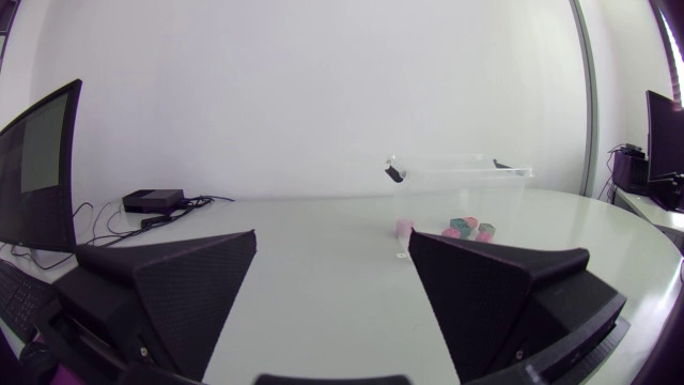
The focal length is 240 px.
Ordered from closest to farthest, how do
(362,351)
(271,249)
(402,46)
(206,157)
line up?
1. (362,351)
2. (271,249)
3. (402,46)
4. (206,157)

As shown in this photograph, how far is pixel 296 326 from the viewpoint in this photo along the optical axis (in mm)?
277

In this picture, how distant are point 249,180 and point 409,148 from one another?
22.15 inches

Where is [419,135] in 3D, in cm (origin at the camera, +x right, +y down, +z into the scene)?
(30.0, -13.4, 78.6)

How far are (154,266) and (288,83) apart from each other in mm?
769

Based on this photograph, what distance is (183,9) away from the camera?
2.122ft

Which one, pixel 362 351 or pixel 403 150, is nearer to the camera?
pixel 362 351

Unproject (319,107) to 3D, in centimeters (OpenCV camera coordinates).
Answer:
(-4.2, -21.5, 75.9)

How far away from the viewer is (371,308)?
30.8cm

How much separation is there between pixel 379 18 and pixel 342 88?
288mm

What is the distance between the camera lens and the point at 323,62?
725mm

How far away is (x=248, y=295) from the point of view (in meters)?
0.337

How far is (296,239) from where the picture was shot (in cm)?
53.6

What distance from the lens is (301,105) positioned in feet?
2.479

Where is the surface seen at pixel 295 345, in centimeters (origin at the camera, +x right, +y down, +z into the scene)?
(-4.5, 21.2, 24.3)

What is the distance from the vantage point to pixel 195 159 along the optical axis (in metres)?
0.785

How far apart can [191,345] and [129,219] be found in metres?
0.841

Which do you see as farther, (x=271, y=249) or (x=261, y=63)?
(x=261, y=63)

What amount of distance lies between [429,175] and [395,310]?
20.7 cm

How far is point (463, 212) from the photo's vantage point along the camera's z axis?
397mm

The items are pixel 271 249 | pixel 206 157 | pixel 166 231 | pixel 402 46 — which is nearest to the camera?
pixel 271 249

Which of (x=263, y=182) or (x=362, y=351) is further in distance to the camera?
(x=263, y=182)

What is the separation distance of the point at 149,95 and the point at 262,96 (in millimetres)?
498
